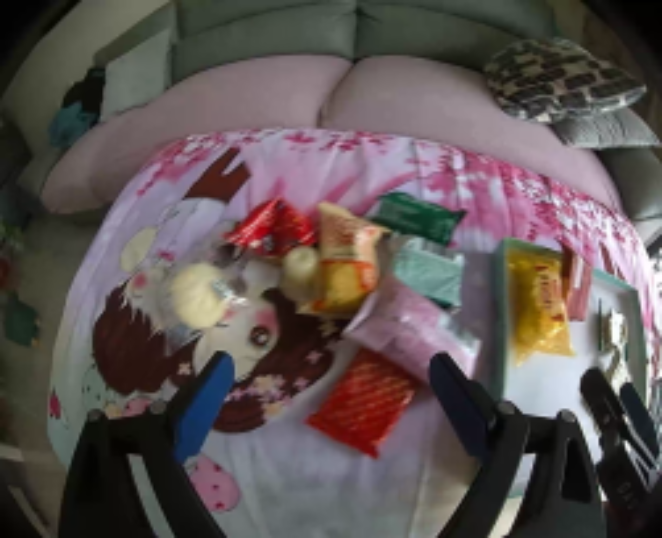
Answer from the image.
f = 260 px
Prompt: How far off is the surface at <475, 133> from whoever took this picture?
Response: I'd say 12.4 inches.

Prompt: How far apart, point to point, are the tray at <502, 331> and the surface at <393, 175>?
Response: About 8.2 inches, straight-line.

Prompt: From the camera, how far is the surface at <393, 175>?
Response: About 10.8 inches from the camera.

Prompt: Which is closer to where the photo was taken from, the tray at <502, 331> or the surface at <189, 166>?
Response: The tray at <502, 331> is nearer.

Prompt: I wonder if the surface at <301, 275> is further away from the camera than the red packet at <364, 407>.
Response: yep

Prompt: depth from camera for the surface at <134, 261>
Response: About 9.3 inches from the camera.

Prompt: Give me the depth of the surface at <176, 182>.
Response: The depth is 11.5 inches.

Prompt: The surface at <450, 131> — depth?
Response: Looks like 12.6 inches.

